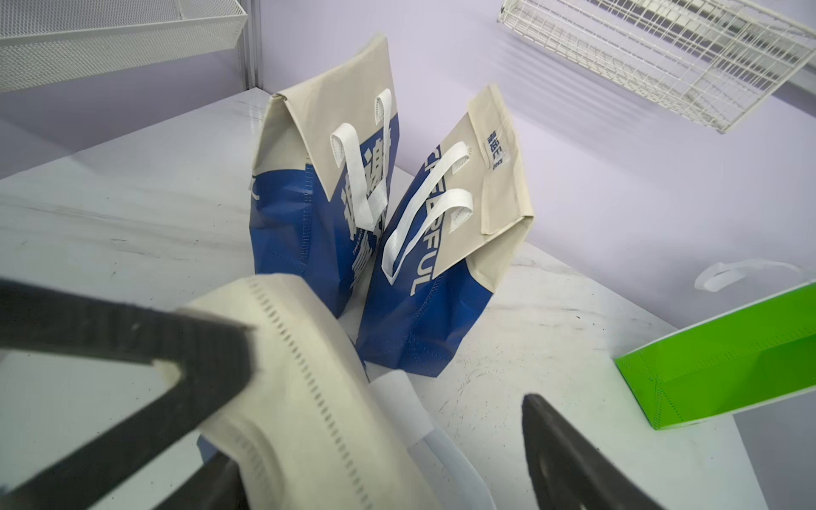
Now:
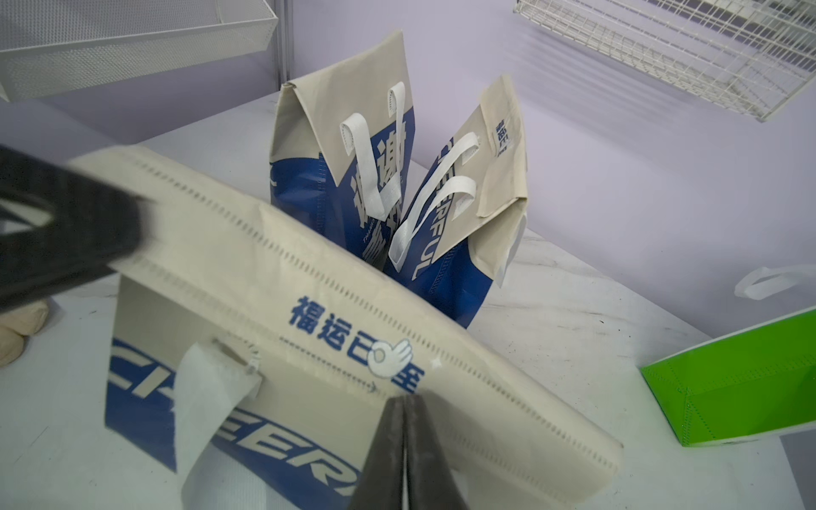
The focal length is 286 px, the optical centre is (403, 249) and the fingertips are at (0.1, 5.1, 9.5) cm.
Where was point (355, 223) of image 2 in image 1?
[346, 236]
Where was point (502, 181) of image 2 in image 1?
[503, 197]
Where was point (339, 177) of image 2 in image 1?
[331, 190]
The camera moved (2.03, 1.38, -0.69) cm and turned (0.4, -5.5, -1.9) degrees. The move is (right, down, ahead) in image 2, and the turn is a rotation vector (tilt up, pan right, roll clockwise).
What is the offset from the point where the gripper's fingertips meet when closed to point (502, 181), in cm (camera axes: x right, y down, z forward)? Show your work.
In image 1: (503, 197)
Lens distortion: small
Corrected for the turn = (503, 197) rotated by (-0.4, 5.5, 1.9) degrees = (537, 201)
Parallax in x = 537 - 502 = 35 px
Pixels from centre = 537 - 403 = 134 px
Depth = (focal length × move right - pixels from centre × move ahead) / parallax = (286 × 2.03 - 134 × (-0.69)) / 35 = (580.58 - (-92.46)) / 35 = 673.04 / 35 = 19.2 cm
Right of the camera ≈ 6.7 cm
Down from the camera ≈ -4.2 cm
Offset = (right, down, depth) - fingertips = (6.7, -4.2, 19.2) - (0.1, 5.1, 9.5) = (6.6, -9.3, 9.7) cm
Between the fingers? no
